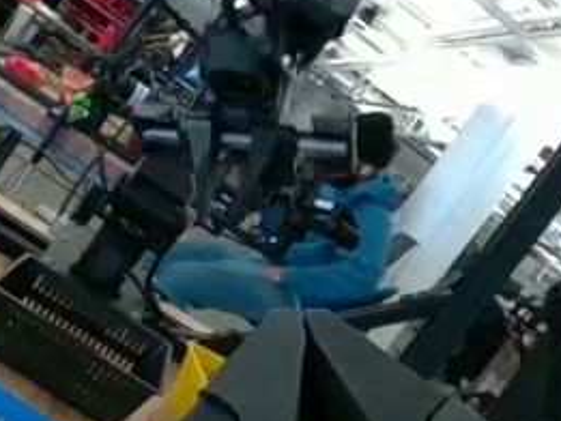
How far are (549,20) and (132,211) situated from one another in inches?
126.75

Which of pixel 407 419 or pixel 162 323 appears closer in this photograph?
pixel 407 419

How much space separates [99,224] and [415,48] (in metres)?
3.452

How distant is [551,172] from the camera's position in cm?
77.2

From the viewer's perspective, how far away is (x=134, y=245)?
0.761 metres

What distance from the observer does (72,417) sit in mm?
530

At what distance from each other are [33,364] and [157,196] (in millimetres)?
252

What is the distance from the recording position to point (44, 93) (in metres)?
1.984

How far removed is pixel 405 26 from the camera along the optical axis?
3952 millimetres

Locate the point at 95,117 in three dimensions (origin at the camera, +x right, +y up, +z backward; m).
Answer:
(-0.507, 0.255, -1.887)

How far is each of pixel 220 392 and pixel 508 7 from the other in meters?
3.912

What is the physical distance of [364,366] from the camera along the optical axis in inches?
3.27

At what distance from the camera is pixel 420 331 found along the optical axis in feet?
2.664

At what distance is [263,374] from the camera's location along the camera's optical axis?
0.080 meters

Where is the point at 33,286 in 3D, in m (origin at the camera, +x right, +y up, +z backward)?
(-0.226, -0.070, -0.625)

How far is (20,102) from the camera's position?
1781 mm

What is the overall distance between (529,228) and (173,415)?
0.434 meters

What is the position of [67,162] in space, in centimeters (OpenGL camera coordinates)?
(-56.8, 12.8, -182.9)

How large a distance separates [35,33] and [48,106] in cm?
236.5
